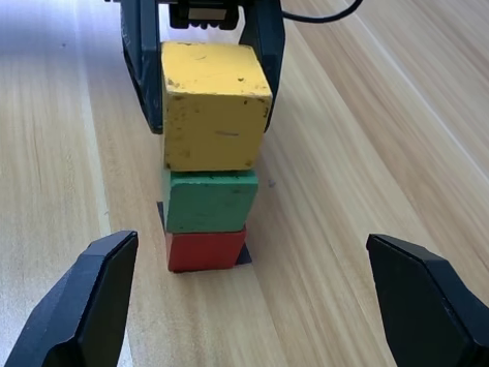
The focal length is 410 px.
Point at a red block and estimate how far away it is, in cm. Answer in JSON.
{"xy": [207, 251], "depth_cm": 22.8}
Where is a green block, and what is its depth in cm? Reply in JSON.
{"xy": [211, 201], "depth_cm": 19.1}
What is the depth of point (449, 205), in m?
0.315
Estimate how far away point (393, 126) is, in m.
0.360
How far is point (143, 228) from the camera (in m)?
0.256
